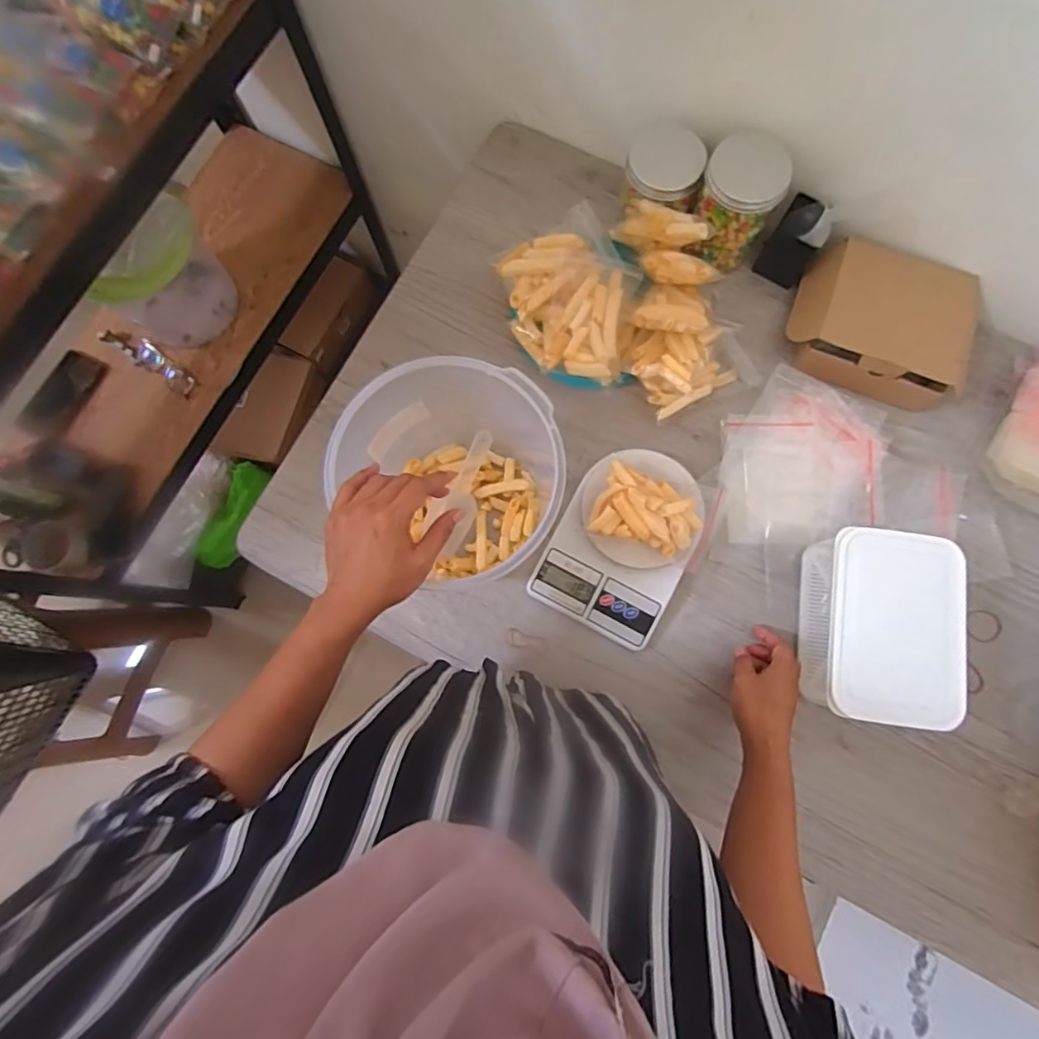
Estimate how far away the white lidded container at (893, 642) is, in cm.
59.5
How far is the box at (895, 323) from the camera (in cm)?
67.9
